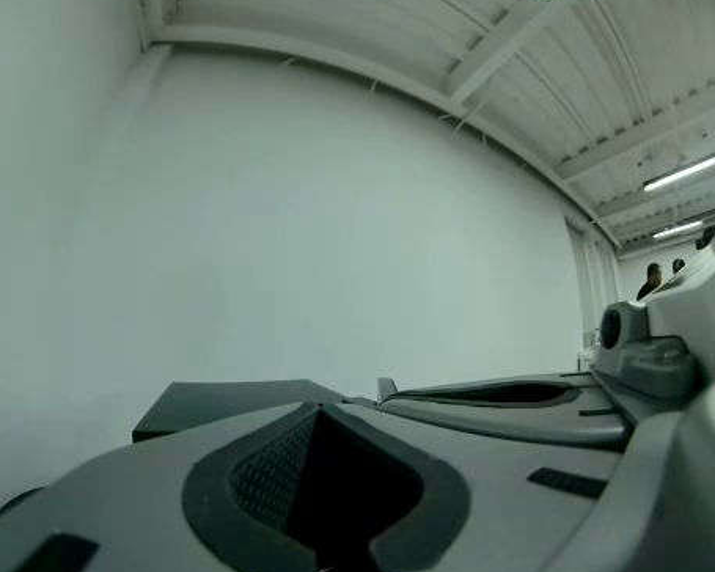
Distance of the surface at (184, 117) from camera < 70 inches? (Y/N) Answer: Y
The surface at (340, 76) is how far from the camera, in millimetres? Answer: It's 1250 millimetres away.
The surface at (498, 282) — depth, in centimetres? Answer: Around 153.8 centimetres.
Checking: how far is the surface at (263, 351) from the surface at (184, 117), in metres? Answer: Looks like 1.119 metres.
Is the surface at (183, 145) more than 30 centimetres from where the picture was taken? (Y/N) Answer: Y
